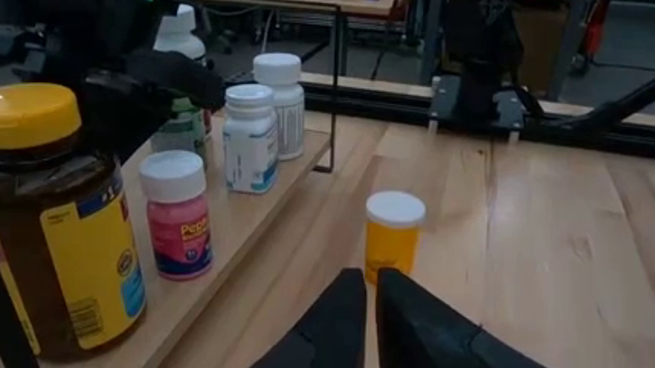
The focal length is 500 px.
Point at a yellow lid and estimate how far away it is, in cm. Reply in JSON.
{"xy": [17, 115], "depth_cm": 20.9}
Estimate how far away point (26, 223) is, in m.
0.219
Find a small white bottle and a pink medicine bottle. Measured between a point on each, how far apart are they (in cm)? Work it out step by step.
Small white bottle: pixel (275, 66), depth ≈ 44.0 cm
Pink medicine bottle: pixel (170, 168), depth ≈ 29.4 cm
Offset in the image plane ≈ 11.3 cm
Depth offset = 44.0 − 29.4 = 14.6 cm
Total distance = √(offset in the image plane² + depth offset²) = √(11.3² + 14.6²) = 18.5 cm
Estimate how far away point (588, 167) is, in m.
0.603
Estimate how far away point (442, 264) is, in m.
0.428
